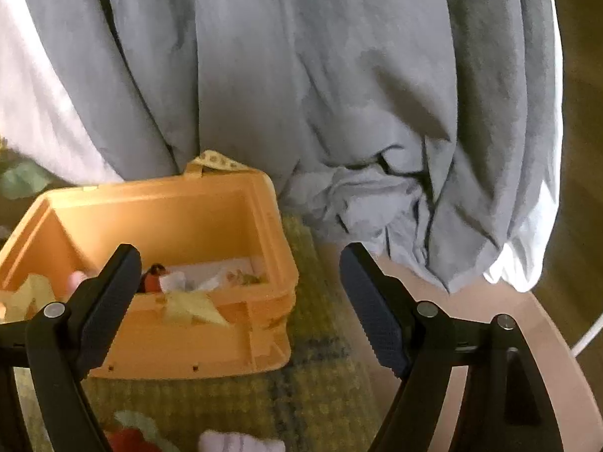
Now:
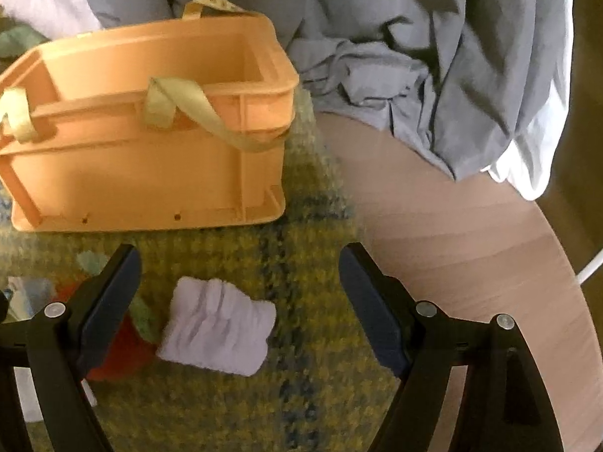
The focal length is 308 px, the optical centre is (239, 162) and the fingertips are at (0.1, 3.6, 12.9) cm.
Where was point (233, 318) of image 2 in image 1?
out of view
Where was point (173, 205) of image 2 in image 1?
[190, 357]
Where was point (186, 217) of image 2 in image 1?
[203, 368]
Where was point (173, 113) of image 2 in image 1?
[191, 318]
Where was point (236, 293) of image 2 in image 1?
[252, 441]
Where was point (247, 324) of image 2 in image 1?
out of view
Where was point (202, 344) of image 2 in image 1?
out of view
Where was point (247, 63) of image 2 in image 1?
[249, 221]
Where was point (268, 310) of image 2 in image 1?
[279, 447]
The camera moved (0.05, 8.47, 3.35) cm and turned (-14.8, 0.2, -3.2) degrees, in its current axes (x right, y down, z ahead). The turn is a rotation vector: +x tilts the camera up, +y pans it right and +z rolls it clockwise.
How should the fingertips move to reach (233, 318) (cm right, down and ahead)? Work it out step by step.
In image 1: out of view, so can't triangulate
Depth by eye ≈ 15.9 cm
Right of the camera ≈ -0.3 cm
Down from the camera ≈ 8.9 cm
Offset = (right, down, depth) − fingertips = (-0.3, 8.9, 15.9) − (0.1, 3.6, 12.9) = (-0.4, 5.3, 3.0) cm
Would the fingertips close on that exact spot? no
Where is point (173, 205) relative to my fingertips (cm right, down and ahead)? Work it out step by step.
In image 1: (190, 357)
Lens distortion: too large to triangulate
Depth by eye ≈ 26.8 cm
Right of the camera ≈ -5.9 cm
Down from the camera ≈ 3.8 cm
Offset = (right, down, depth) − fingertips = (-5.9, 3.8, 26.8) − (0.1, 3.6, 12.9) = (-6.0, 0.2, 13.9) cm
Would the fingertips close on that exact spot? no
